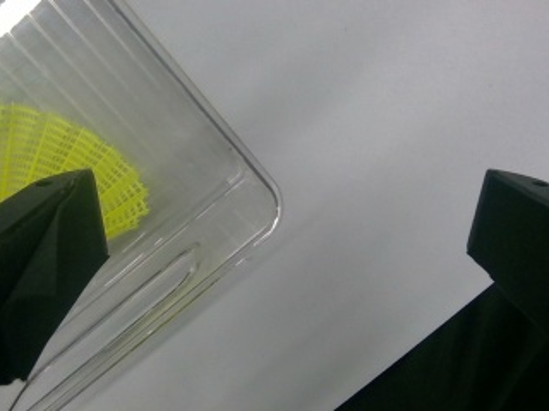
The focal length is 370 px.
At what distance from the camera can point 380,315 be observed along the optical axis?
0.689ft

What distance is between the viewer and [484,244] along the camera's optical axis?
9.0 cm

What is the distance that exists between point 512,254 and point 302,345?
0.15 m

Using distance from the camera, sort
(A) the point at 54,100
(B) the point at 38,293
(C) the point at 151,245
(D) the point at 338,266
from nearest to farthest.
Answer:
(B) the point at 38,293, (A) the point at 54,100, (C) the point at 151,245, (D) the point at 338,266

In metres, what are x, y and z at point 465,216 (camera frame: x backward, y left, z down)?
(-0.202, -0.105, 0.006)

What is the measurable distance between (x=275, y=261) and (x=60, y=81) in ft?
0.41

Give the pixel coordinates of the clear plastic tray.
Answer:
[191,180]

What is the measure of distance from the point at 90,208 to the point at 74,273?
0.02m

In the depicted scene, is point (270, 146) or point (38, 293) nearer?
point (38, 293)

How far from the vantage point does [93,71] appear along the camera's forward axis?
150 millimetres

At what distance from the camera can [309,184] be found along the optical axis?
0.594 feet

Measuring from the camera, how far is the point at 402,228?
0.647ft

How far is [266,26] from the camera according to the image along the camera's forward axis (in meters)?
0.16

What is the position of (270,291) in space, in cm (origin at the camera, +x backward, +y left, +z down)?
(-19.3, 0.2, 4.5)

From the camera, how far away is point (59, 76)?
148mm

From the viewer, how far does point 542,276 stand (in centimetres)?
7.3

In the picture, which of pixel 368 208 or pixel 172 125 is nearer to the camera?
pixel 172 125

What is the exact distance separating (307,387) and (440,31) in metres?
0.20
